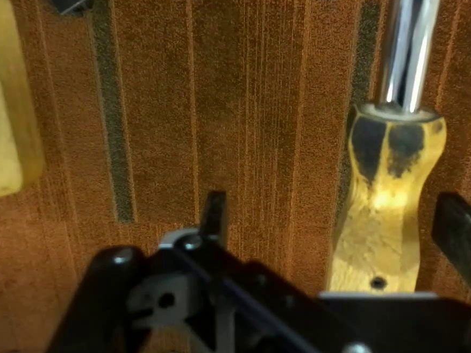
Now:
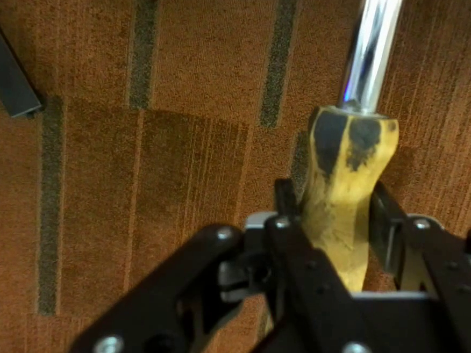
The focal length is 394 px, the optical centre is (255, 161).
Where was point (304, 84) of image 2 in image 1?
out of view
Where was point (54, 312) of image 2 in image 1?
[132, 219]
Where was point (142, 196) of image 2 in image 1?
[200, 94]
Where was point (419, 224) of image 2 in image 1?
on the gripper
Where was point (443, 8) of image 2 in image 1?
out of view
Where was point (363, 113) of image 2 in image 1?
moved
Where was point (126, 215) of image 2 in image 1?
[186, 115]
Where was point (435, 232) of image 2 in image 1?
on the gripper
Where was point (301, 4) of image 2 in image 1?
out of view
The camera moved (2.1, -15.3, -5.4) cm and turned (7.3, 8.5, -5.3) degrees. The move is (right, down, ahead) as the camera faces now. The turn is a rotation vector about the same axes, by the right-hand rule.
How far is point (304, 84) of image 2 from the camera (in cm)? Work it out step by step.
In image 1: out of view, so can't triangulate
Depth ≈ 99.1 cm
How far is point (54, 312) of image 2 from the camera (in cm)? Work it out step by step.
In image 1: (132, 219)
Lens distortion: small
With the camera's turn undone = (132, 219) rotated by (-7.3, -8.5, 5.3) degrees = (52, 261)
Parallax in y = 261 - 312 = -51 px
Pixels from centre = 261 - 161 = 100 px
Depth = (focal length · move down - pixels from centre · move ahead) / parallax = (394 · (-15.3) - 100 · (-5.4)) / (-51) = (-6028.2 - (-540)) / (-51) = -5488.2 / (-51) = 107.6 cm
